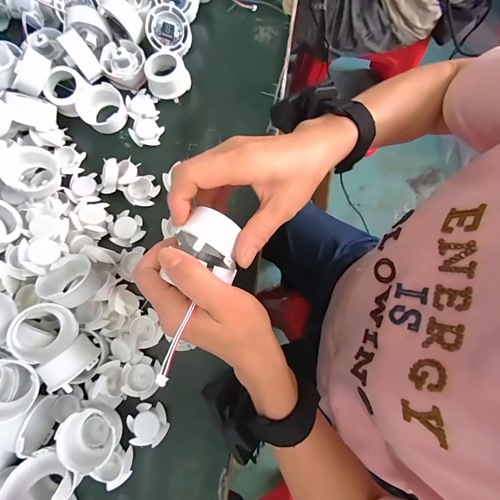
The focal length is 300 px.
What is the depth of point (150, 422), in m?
0.30
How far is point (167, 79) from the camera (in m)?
0.36
